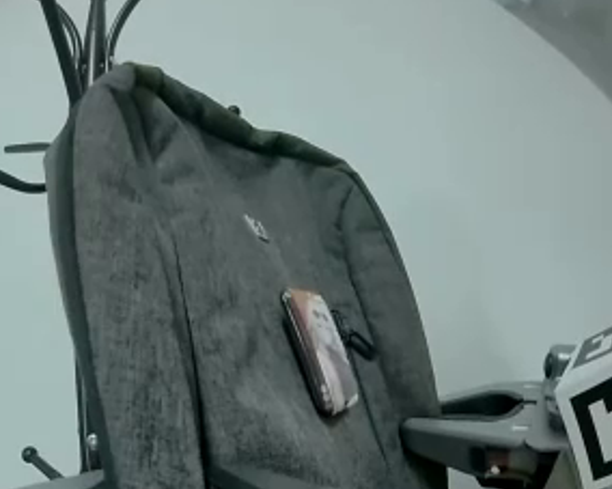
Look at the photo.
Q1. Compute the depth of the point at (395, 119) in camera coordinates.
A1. About 0.704 m

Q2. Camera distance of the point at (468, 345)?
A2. About 0.604 m

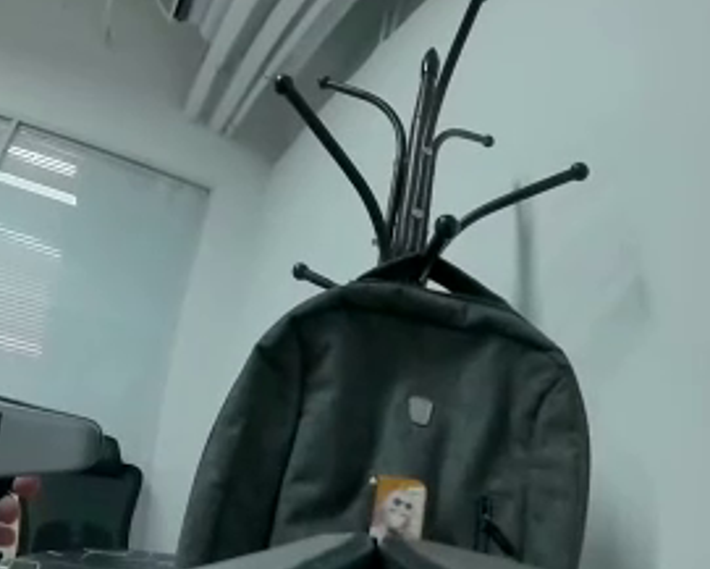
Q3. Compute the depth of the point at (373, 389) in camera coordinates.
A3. About 0.310 m

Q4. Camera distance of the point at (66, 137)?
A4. About 1.801 m

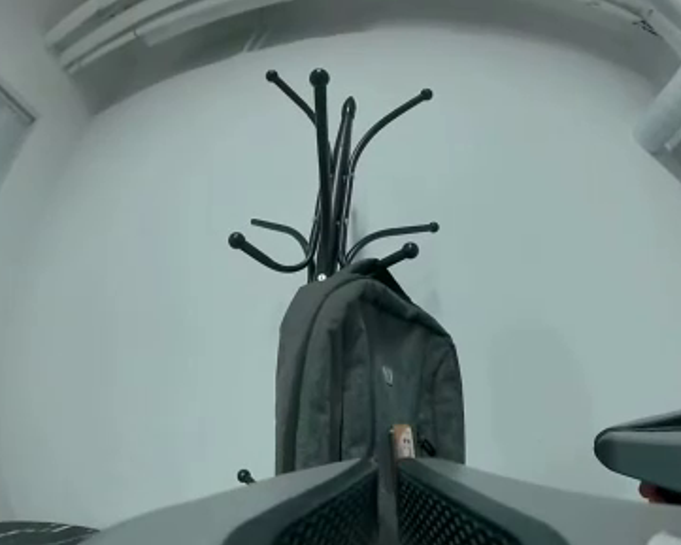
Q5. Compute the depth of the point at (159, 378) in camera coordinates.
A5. About 0.672 m

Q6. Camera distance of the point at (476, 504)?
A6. About 0.053 m

